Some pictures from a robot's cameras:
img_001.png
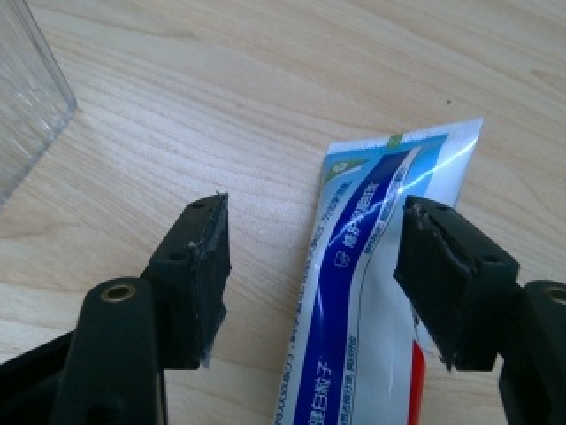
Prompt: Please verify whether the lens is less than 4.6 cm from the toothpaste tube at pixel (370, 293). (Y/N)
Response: N

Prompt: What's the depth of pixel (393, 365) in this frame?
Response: 10.5 cm

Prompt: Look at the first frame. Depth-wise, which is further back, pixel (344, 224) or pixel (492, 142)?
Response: Pixel (492, 142)

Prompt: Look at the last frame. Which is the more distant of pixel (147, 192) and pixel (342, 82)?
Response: Pixel (342, 82)

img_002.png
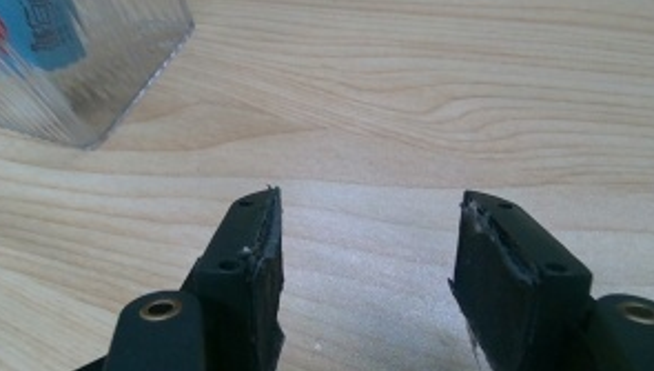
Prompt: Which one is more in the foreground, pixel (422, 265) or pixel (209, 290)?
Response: Pixel (209, 290)

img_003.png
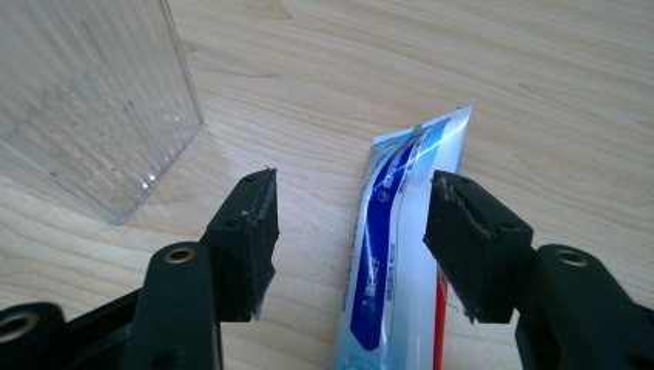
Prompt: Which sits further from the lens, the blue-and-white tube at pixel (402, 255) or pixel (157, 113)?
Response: Pixel (157, 113)

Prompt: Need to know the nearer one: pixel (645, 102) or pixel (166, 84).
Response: Pixel (166, 84)

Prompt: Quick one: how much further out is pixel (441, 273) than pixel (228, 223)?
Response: 6.0 cm

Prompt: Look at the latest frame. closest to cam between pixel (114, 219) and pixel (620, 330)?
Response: Pixel (620, 330)

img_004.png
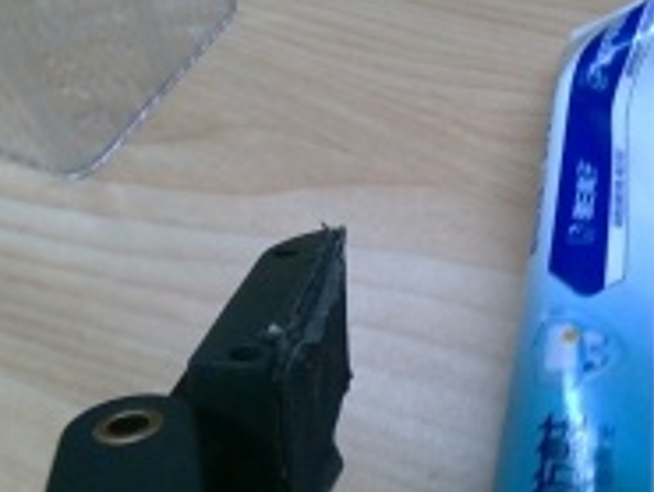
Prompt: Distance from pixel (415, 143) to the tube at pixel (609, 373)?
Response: 10.0 cm

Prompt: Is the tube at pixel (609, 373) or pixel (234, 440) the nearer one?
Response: Pixel (234, 440)

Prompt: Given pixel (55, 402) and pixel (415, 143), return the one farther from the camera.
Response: Pixel (415, 143)

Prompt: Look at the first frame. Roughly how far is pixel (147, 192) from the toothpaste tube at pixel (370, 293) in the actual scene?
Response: 8.9 cm

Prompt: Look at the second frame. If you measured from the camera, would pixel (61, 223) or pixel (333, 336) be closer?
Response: Pixel (333, 336)

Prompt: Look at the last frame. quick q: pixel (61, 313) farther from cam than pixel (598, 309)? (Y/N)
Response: Y

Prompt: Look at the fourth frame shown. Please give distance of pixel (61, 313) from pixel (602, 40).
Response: 14.0 cm

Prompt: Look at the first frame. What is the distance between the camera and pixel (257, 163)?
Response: 15.4 cm

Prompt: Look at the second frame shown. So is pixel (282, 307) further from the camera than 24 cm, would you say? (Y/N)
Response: N

